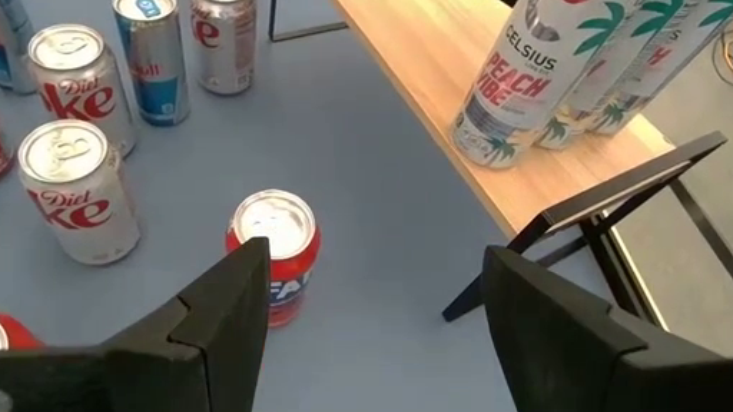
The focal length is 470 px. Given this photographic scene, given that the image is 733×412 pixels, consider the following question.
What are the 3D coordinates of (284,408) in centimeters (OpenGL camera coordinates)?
(-6.4, -15.6, -35.9)

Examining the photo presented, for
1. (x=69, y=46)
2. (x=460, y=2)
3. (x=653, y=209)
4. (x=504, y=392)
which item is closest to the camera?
(x=69, y=46)

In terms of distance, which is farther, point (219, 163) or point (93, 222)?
point (219, 163)

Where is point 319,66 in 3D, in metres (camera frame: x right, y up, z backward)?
(-0.061, 0.180, -0.590)

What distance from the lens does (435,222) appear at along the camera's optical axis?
49.0 centimetres

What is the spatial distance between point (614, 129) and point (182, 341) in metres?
0.401

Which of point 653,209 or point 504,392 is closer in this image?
point 504,392

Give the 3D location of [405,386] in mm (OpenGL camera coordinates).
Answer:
(32, -149, -389)

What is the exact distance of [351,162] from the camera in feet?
1.678

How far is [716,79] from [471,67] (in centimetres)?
274.9

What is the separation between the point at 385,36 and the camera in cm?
40.8

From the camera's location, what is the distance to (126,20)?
1.231 ft

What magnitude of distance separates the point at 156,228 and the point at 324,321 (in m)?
0.175

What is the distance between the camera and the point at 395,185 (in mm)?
507

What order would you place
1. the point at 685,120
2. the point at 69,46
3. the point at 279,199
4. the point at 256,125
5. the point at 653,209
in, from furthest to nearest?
1. the point at 685,120
2. the point at 653,209
3. the point at 256,125
4. the point at 69,46
5. the point at 279,199

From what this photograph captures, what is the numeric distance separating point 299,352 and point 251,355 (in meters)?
0.318

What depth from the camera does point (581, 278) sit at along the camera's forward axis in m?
0.490

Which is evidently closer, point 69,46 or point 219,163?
point 69,46

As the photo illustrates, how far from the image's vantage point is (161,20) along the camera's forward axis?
38.3cm

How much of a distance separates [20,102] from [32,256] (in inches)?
7.48

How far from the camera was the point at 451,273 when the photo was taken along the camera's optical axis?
1.509 feet

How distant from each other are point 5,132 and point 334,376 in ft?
1.303

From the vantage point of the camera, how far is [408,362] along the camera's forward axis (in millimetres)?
402
